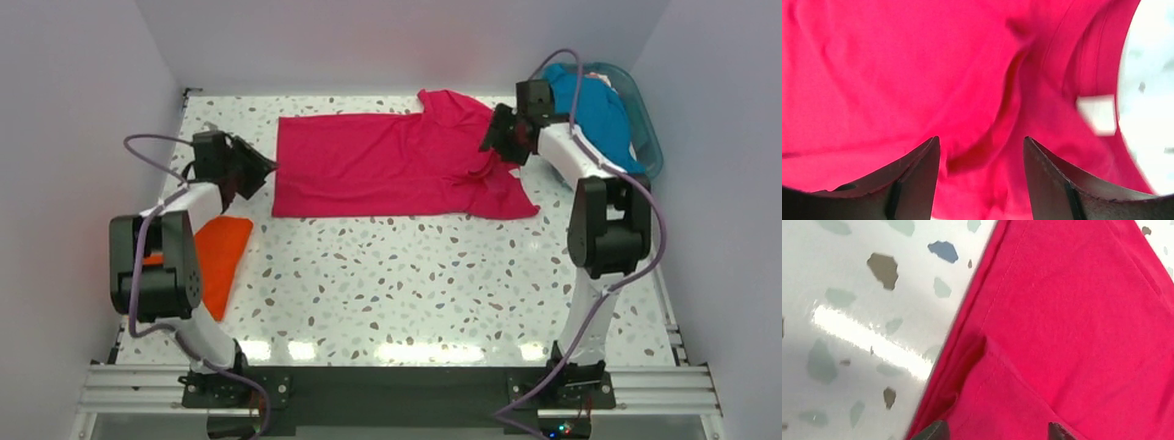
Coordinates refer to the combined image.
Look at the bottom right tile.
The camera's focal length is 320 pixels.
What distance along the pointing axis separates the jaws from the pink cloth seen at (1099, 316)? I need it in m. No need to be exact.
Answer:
Roughly 0.15 m.
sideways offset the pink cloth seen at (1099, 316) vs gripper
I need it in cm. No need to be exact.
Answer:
For the pink cloth seen at (1099, 316): 9 cm right.
